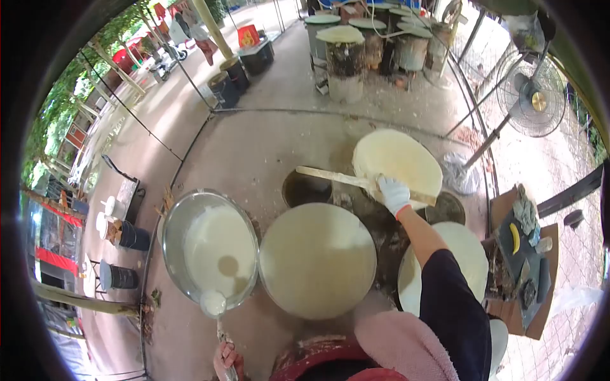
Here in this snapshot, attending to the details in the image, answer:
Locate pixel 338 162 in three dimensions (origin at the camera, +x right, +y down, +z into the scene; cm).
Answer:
(16.8, -34.1, 164.4)

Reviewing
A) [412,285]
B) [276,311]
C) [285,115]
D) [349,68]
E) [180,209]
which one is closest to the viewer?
[412,285]

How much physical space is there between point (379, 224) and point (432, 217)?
69.5cm

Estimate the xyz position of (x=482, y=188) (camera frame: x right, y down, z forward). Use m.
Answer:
(1.610, -0.138, 1.407)

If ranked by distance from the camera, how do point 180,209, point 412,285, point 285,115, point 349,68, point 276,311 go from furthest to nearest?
point 285,115 > point 349,68 > point 276,311 > point 180,209 > point 412,285

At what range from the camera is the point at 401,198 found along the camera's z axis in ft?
1.846

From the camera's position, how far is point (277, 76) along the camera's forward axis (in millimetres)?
2161

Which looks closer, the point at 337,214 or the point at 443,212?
the point at 337,214

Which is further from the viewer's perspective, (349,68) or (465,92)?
(465,92)

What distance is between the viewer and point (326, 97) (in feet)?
6.353

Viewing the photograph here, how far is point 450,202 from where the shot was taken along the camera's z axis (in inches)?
40.89

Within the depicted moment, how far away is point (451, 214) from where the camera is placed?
110.3 cm

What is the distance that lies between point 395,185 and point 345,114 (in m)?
1.480

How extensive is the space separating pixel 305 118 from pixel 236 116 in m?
0.837

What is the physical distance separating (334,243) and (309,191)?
84.9 cm

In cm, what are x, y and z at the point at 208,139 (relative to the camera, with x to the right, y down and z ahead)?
(-121.5, -70.8, 184.3)

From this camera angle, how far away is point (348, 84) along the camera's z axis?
63.11 inches

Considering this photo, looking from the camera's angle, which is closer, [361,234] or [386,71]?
[361,234]

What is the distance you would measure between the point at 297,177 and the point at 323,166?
39.2 centimetres

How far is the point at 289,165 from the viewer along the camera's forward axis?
1.662 meters

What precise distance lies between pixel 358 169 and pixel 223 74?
81.34 inches

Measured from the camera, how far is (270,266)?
1.965ft

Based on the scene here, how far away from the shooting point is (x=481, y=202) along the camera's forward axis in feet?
4.471
